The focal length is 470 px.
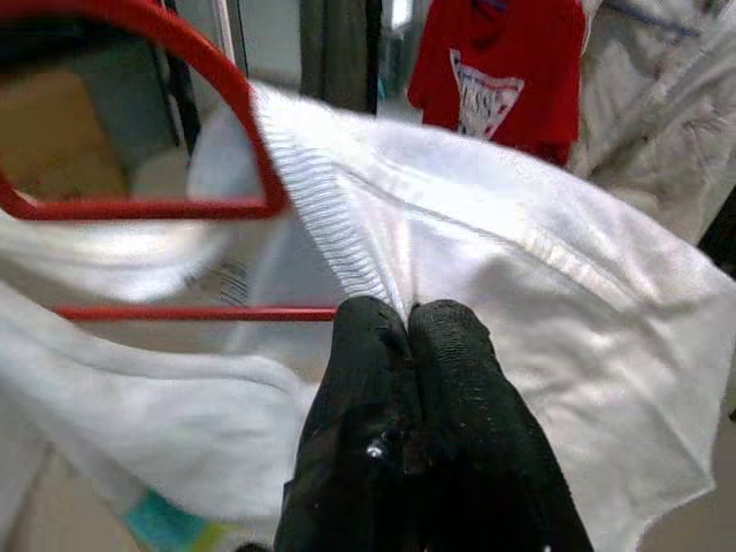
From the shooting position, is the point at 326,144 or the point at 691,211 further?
the point at 691,211

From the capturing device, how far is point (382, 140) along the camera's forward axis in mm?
115

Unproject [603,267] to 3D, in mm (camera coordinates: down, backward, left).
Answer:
(-1, -133, -68)

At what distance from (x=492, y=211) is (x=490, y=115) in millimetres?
697

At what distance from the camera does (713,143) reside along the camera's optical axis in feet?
2.016

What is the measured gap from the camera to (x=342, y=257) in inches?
4.01

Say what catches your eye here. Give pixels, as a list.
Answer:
- red hanger [150,207]

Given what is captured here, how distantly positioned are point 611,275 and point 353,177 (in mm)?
83

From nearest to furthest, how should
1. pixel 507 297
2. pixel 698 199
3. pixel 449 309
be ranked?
1. pixel 449 309
2. pixel 507 297
3. pixel 698 199

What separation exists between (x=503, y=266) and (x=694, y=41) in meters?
0.686

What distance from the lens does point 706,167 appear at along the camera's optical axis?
63.3 cm

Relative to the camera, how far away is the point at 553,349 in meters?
0.135

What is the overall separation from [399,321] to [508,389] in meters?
0.026

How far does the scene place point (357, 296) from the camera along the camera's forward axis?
0.091m

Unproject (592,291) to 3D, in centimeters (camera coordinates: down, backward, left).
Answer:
(0.6, -13.1, -6.4)

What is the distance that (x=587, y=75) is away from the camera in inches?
29.42

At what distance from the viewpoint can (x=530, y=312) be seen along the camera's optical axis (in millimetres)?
126

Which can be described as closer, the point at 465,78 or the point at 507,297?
the point at 507,297
